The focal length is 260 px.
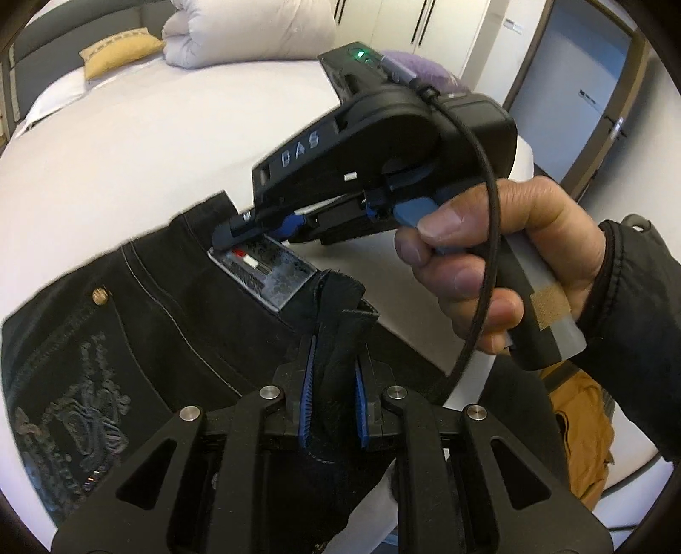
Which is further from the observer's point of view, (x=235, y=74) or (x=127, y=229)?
(x=235, y=74)

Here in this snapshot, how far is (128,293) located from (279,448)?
0.220 m

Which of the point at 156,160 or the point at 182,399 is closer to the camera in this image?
the point at 182,399

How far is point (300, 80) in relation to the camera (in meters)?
0.640

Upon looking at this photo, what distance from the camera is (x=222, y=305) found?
20.7 cm

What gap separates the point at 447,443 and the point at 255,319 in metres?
0.175

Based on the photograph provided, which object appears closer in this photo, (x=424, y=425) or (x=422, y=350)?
(x=424, y=425)

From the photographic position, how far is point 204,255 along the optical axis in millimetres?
230

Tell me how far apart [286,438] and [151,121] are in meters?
0.651

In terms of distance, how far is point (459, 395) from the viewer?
21.1 centimetres

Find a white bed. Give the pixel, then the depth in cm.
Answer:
(149, 149), 32.4 cm

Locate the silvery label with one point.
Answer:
(264, 272)

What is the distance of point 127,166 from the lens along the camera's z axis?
290 mm

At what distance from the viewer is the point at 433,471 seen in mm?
46

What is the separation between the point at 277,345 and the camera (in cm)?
19.8

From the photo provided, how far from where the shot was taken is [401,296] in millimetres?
256

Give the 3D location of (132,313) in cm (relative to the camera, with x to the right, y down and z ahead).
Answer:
(-18.3, 3.1, 18.0)

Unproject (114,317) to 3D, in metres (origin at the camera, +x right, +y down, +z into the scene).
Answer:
(-0.202, 0.035, 0.171)

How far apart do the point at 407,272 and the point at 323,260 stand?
0.092 m
